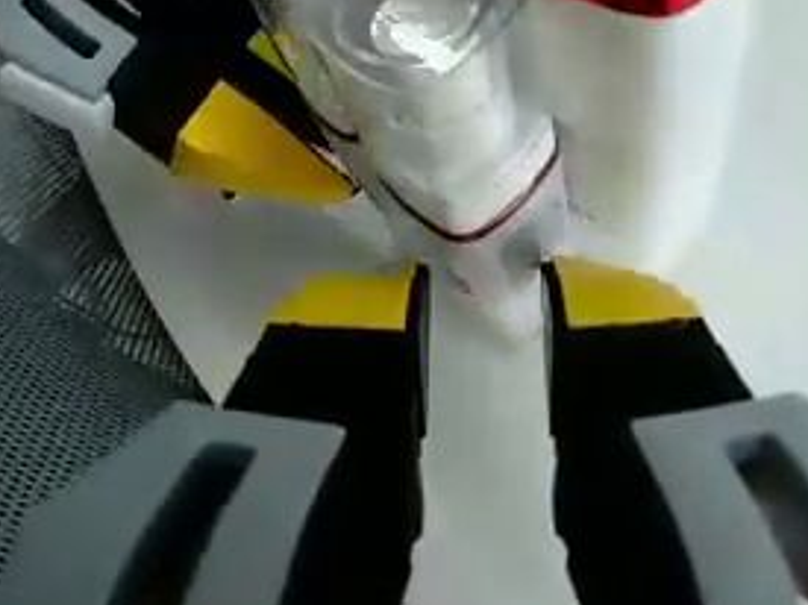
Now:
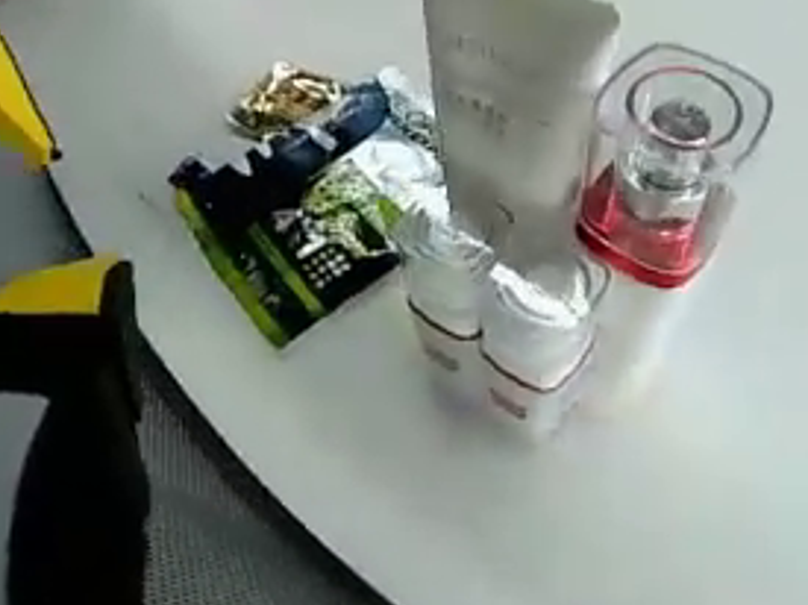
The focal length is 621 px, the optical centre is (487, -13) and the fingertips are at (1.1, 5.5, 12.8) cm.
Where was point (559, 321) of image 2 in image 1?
[429, 64]
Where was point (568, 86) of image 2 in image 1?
out of view
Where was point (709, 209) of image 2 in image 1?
out of view
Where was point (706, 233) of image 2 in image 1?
out of view
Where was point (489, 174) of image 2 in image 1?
out of view
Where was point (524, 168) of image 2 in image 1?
out of view
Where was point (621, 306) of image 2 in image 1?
[587, 80]
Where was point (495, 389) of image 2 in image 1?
[422, 239]
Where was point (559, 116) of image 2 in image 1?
out of view
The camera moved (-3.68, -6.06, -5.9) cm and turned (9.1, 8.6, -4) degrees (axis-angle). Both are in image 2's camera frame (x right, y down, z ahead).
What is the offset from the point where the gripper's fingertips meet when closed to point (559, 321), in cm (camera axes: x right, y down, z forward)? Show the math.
Match in image 1: (429, 64)
Lens distortion: noticeable, but triangulation still works here
Without the rotation = (429, 64) rotated by (-9.1, -8.6, 4) degrees = (320, 163)
Parallax in x = 320 − 559 = -239 px
Pixels from centre = 320 − 487 = -167 px
Depth = (focal length × move right − pixels from centre × move ahead) / parallax = (621 × (-3.68) − (-167) × (-5.9)) / (-239) = (-2285.28 − 985.3) / (-239) = -3270.58 / (-239) = 13.7 cm
Right of the camera ≈ 1.8 cm
Down from the camera ≈ 8.3 cm
Offset = (right, down, depth) − fingertips = (1.8, 8.3, 13.7) − (1.1, 5.5, 12.8) = (0.7, 2.8, 0.9) cm
If I closed now, would that point be between the fingertips? no
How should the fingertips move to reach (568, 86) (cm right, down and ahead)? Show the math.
Match in image 1: out of view, so can't triangulate
Estimated depth ≈ 14.4 cm
Right of the camera = (x − centre x) × depth / focal length = (568 − 487) × 14.4 / 621 = 1.9 cm
Down from the camera = (y − centre y) × depth / focal length = (86 − (-13)) × 14.4 / 621 = 2.3 cm
Offset = (right, down, depth) − fingertips = (1.9, 2.3, 14.4) − (1.1, 5.5, 12.8) = (0.8, -3.2, 1.6) cm
If I closed now, would that point be between the fingertips? no
